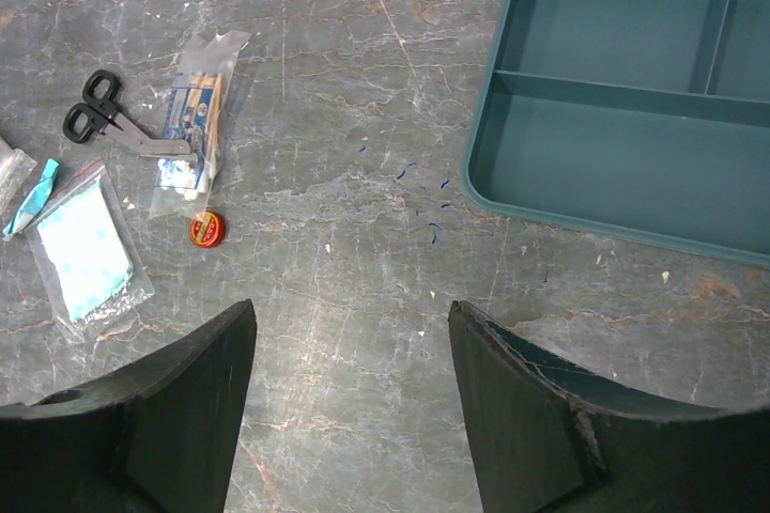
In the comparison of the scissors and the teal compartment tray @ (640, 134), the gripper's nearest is the teal compartment tray.
